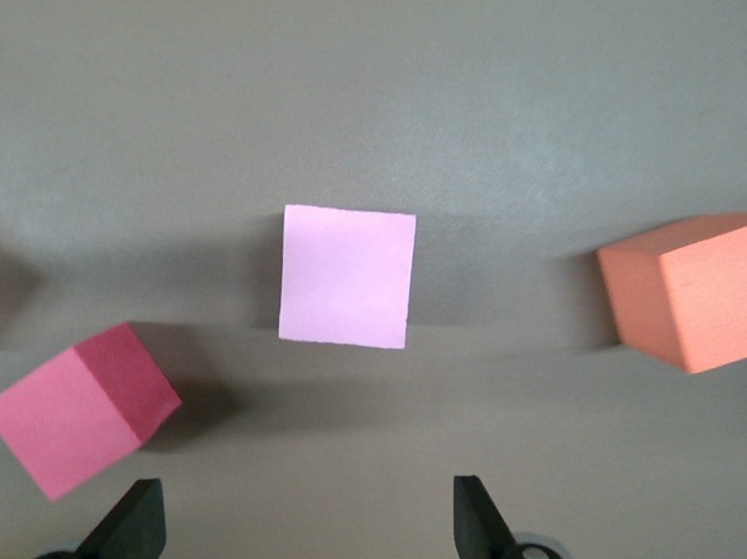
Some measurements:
If you read the image row by row starting at the top edge, which of the orange block at pixel (677, 290) or the red block at pixel (78, 408) comes up first?
the orange block
If you guide a person facing the camera toward the orange block at pixel (677, 290) by clock directions, with 12 straight ahead, is it closer to 3 o'clock or 9 o'clock?
9 o'clock
To line up the gripper with the orange block at pixel (677, 290), which way, left or right, should the orange block at pixel (677, 290) be moved in the camera's view?
left
